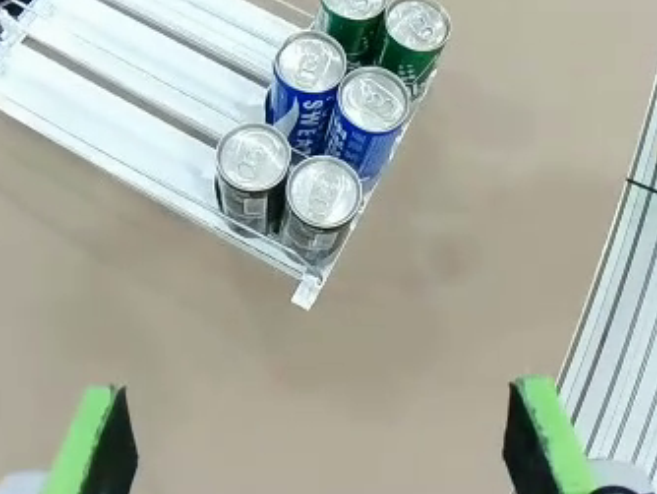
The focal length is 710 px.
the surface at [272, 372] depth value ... 56.4 cm
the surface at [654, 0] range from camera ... 73.0 cm
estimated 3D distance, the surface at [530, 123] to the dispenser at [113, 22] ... 41.2 cm
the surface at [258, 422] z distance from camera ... 55.2 cm
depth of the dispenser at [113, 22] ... 62.7 cm
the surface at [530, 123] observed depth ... 65.9 cm
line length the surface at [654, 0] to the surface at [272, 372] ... 59.4 cm
